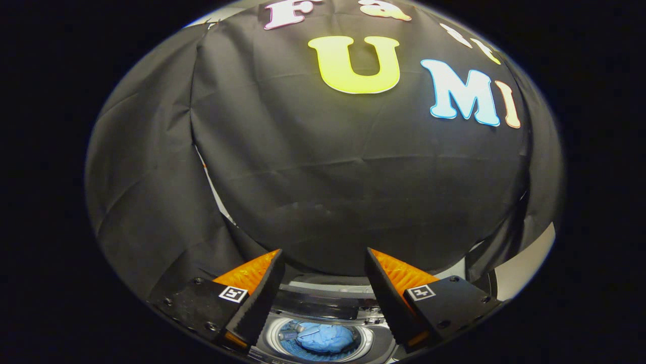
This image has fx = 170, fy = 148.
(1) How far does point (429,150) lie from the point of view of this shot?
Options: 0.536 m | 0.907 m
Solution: 0.536 m
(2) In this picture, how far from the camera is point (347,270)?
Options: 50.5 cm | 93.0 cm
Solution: 93.0 cm
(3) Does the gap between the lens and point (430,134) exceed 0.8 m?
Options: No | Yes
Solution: No
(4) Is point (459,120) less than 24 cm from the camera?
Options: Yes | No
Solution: No
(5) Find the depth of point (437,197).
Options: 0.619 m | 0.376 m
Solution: 0.619 m
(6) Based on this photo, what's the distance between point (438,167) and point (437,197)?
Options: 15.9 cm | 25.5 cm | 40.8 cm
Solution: 15.9 cm
